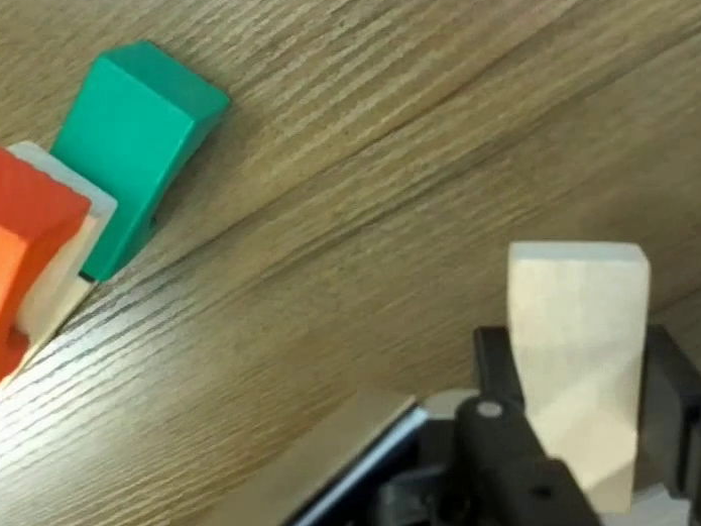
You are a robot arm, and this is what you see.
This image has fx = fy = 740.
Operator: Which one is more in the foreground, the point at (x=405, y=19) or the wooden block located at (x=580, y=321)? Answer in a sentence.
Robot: Of the point at (x=405, y=19) and the wooden block located at (x=580, y=321), the lower depth value goes to the wooden block located at (x=580, y=321).
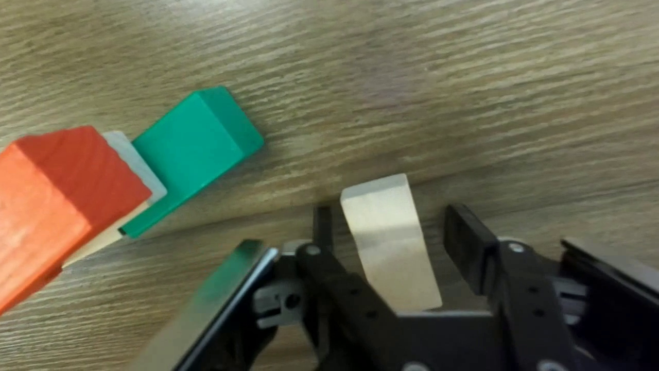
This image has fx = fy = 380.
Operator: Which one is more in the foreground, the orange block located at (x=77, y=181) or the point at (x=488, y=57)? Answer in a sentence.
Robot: Of the orange block located at (x=77, y=181) and the point at (x=488, y=57), the lower depth value goes to the orange block located at (x=77, y=181).
